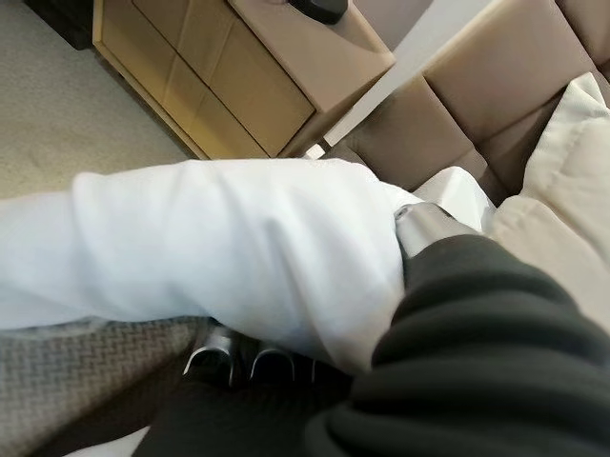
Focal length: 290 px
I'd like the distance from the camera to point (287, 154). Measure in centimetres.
49

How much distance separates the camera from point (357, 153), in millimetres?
670

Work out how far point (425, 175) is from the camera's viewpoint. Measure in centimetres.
61

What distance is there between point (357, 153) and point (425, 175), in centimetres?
15

